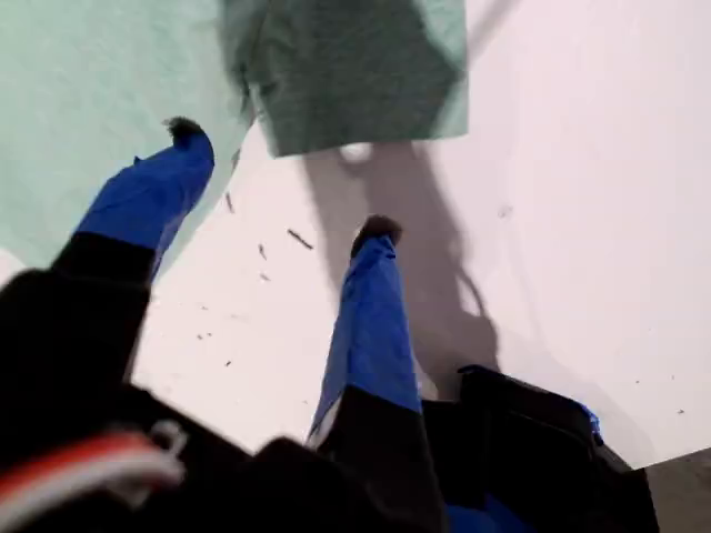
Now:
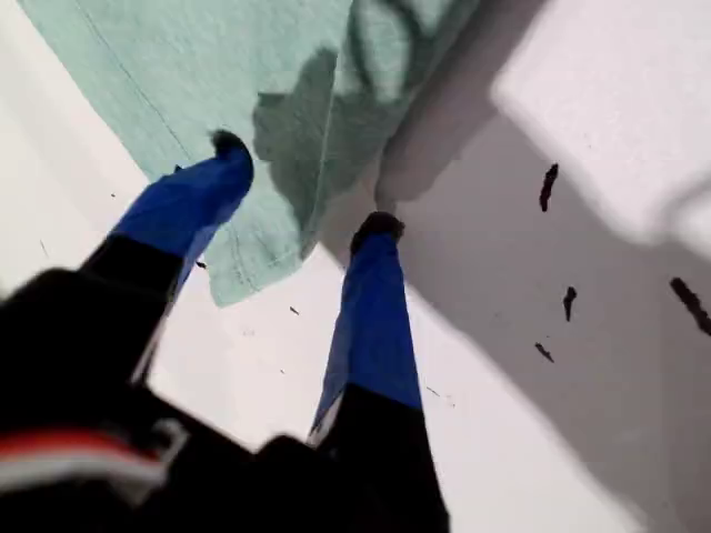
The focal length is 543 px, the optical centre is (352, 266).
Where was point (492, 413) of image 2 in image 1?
[249, 276]
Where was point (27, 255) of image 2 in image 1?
out of view
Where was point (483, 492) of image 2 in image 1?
[271, 327]
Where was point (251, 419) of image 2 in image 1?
[144, 352]
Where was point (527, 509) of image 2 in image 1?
[293, 326]
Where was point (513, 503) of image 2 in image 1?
[286, 326]
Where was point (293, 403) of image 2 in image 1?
[161, 326]
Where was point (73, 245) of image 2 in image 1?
out of view
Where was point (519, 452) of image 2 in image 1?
[271, 293]
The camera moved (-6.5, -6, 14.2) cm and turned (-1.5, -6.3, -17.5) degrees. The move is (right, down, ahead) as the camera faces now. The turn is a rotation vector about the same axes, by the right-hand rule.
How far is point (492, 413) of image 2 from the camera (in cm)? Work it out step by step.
In image 1: (249, 276)
Lens distortion: small
With the camera's turn undone = (249, 276) rotated by (1.5, 6.3, 17.5) degrees = (313, 240)
Parallax in x = 313 - 492 = -179 px
Pixels from centre = 313 - 352 = -39 px
Depth = (focal length × move right - pixels from centre × move ahead) / parallax = (543 × (-6.5) - (-39) × 14.2) / (-179) = (-3529.5 - (-553.8)) / (-179) = -2975.7 / (-179) = 16.6 cm
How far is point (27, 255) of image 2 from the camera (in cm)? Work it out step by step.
In image 1: out of view, so can't triangulate
Depth ≈ 27.9 cm
